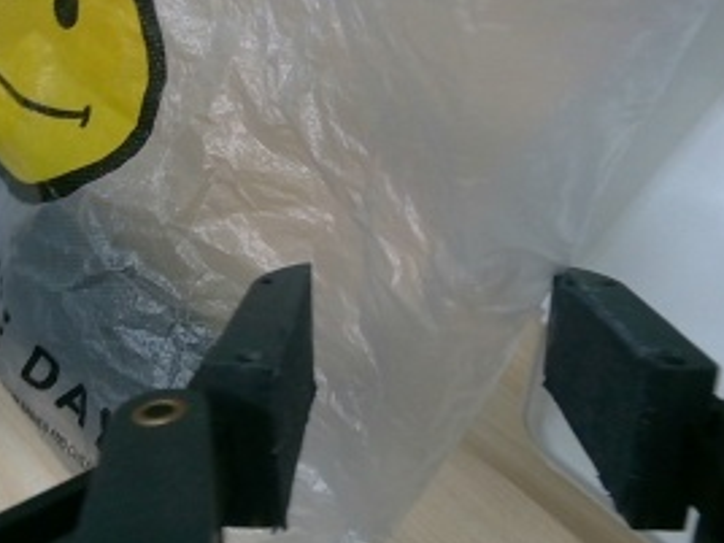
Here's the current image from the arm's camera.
Query: Let me know the depth of the surface at (703, 193).
Result: 22.7 cm
Query: Tell me the distance from the camera to the surface at (549, 479).
Result: 19.4 cm
Query: From where this photo was taken, how far away is the surface at (293, 414)?
Result: 8.4 cm
Query: Could you estimate how much farther the surface at (490, 449) is from the camera than the surface at (660, 484)?
Result: 13.0 cm
Query: What's the camera depth reading for the surface at (614, 376)?
Result: 7.8 cm
Query: What's the camera depth reading for the surface at (682, 441)?
Result: 7.1 cm
Query: Not the pixel distance, the real one: how far is the surface at (703, 193) from the surface at (549, 479)?
Result: 12.8 cm
Query: Determine the distance from the surface at (293, 414) to the surface at (614, 376).
Result: 4.5 cm
